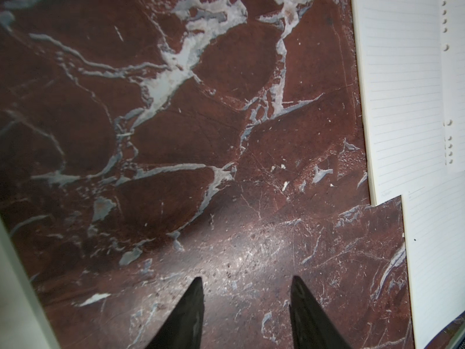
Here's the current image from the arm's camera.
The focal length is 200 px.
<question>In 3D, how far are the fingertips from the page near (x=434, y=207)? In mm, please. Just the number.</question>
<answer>292</answer>
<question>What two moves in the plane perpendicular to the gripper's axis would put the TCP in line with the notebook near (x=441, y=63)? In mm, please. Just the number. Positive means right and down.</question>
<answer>(+245, -93)</answer>
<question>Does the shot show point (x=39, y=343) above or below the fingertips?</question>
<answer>below</answer>
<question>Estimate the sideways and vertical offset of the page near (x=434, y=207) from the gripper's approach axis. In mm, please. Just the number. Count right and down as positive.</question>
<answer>(+246, +64)</answer>
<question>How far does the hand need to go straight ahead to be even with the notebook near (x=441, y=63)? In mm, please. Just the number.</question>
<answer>213</answer>
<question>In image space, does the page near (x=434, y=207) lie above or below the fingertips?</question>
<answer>above</answer>
